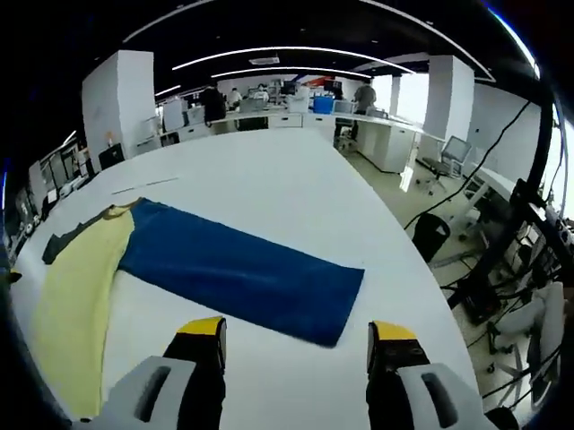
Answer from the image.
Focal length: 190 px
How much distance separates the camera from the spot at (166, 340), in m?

0.124 m

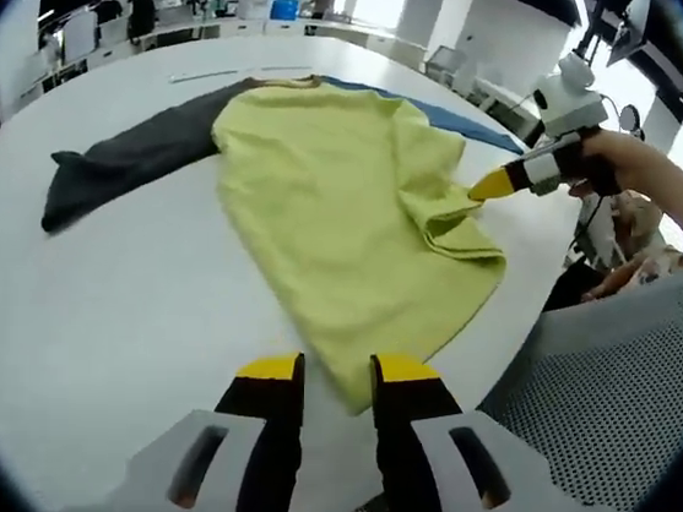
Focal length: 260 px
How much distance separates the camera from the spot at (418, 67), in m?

2.699 m

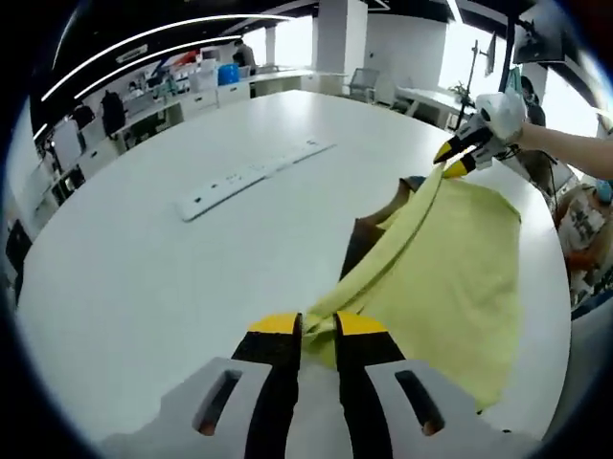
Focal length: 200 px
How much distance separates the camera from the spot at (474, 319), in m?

0.130 m

